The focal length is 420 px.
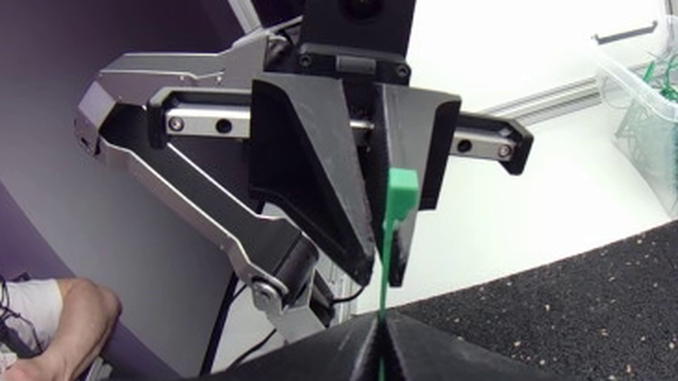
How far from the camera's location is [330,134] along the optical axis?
4.82 inches

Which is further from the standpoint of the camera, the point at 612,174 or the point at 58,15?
the point at 58,15

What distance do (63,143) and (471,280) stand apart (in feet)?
4.560

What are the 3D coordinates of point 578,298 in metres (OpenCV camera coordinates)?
(0.251, 0.114, 0.381)

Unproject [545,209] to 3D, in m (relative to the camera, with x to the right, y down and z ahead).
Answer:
(0.281, 0.025, 0.527)

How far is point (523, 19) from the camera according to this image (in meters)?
0.645

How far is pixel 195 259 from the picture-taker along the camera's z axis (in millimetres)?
1767

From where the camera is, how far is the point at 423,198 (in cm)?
16.8

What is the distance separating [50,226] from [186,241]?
0.685 m

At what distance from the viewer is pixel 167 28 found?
1.917 metres

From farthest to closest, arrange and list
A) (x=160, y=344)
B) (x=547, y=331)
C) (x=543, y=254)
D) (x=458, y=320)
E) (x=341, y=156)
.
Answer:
(x=160, y=344)
(x=543, y=254)
(x=458, y=320)
(x=547, y=331)
(x=341, y=156)

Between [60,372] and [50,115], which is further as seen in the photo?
[50,115]

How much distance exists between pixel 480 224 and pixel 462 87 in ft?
0.966

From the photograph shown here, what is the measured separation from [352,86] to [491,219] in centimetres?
45.6

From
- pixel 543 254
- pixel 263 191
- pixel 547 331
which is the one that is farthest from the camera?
pixel 543 254

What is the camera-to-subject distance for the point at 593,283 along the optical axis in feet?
1.264

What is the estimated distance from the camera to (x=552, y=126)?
676mm

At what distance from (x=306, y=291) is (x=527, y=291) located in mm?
249

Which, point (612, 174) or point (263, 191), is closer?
point (263, 191)

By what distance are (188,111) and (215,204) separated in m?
0.305

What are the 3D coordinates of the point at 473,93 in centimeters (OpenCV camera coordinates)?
(24.4, -18.2, 73.6)

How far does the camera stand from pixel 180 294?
1616 millimetres

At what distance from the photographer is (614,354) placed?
312 mm
